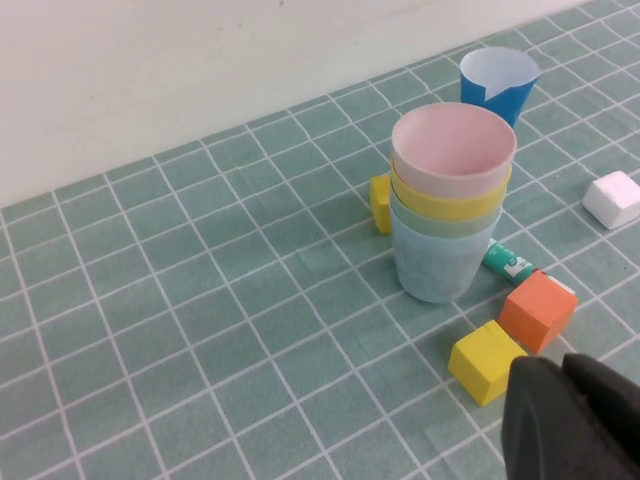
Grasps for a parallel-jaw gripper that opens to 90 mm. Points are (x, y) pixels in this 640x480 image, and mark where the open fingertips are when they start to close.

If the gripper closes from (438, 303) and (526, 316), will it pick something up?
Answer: No

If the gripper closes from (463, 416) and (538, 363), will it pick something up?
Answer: Yes

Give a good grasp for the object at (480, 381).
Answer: [[434, 357], [525, 381]]

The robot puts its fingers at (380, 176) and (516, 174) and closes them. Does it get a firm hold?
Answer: Yes

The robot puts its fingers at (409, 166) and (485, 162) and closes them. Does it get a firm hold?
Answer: No

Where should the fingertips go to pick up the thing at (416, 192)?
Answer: [[379, 168], [517, 185]]

